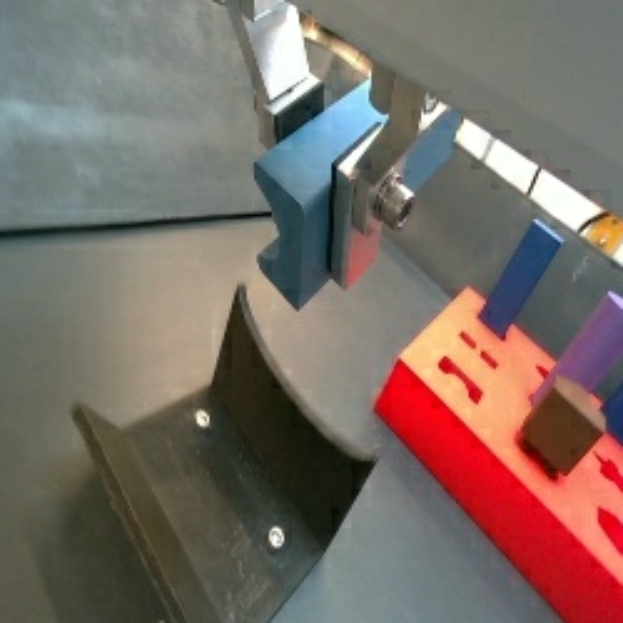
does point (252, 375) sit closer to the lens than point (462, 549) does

Yes.

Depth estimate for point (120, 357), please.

Around 27.6 cm.

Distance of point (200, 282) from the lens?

Around 36.8 cm.

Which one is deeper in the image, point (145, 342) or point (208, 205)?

Point (208, 205).

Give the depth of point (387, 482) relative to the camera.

Around 30.9 cm.

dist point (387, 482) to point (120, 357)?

Around 21.4 cm.

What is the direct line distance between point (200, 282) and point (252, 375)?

Around 14.1 cm.

